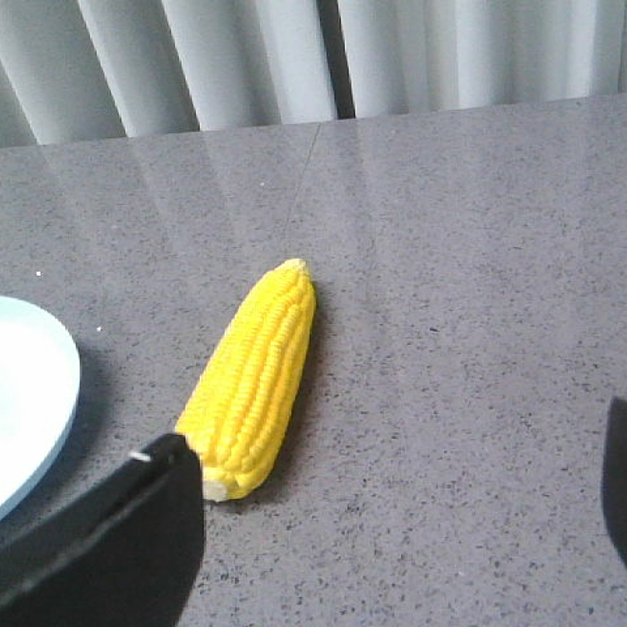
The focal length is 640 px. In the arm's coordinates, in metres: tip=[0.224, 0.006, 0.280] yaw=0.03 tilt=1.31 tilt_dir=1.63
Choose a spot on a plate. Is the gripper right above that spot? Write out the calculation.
Plate: at (28, 349)
Spot straight below the gripper: below the image
Error right in the image ≈ -0.259 m
Error up in the image ≈ 0.243 m
Image right, in the arm's axes = (cos(yaw), sin(yaw)) = (cos(0.03), sin(0.03)) = (1.000, 0.030)
Image up, in the arm's axes = (-sin(yaw), cos(yaw)) = (-0.030, 1.000)
Move = error right × image right + error up × image up = -0.259 × (1.000, 0.030) + 0.243 × (-0.030, 1.000) = (-0.266, 0.235) m
Goal = tip + move = (0.224, 0.006) + (-0.266, 0.235) = (-0.042, 0.241) m
Distance to move = √((-0.266)² + 0.235²) = 0.355 m
Lined up (within 0.02 m)? 0.355 ≥ 0.02, so no
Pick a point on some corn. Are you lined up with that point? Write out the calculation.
Corn: at (237, 412)
Spot straight below the gripper: below the image
Error right in the image ≈ -0.096 m
Error up in the image ≈ 0.143 m
Image right, in the arm's axes = (cos(yaw), sin(yaw)) = (cos(0.03), sin(0.03)) = (1.000, 0.030)
Image up, in the arm's axes = (-sin(yaw), cos(yaw)) = (-0.030, 1.000)
Move = error right × image right + error up × image up = -0.096 × (1.000, 0.030) + 0.143 × (-0.030, 1.000) = (-0.100, 0.140) m
Goal = tip + move = (0.224, 0.006) + (-0.100, 0.140) = (0.124, 0.146) m
Distance to move = √((-0.100)² + 0.140²) = 0.172 m
Lined up (within 0.02 m)? 0.172 ≥ 0.02, so no
